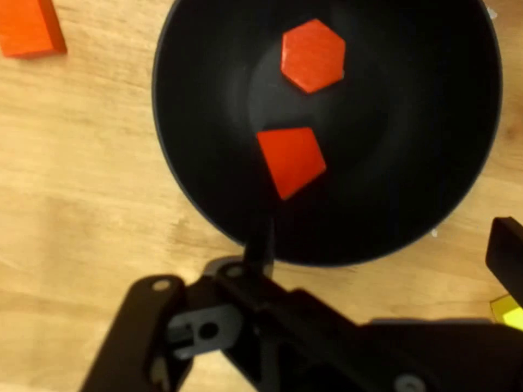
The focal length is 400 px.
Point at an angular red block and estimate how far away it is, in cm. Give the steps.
Pixel: (291, 148)
Opposite edges: (283, 129), (304, 185)
Size in pixels = √((304 − 283)² + (185 − 129)²) = 60 px
Actual size ≈ 3.9 cm
Distance from the camera = focal length × actual size ÷ size in pixels = 400 × 3.9 ÷ 60 = 26.0 cm
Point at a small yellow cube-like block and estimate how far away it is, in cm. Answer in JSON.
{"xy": [506, 314], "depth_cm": 29.2}
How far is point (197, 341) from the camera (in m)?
0.11
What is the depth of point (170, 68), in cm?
19.6
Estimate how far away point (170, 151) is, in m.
0.20
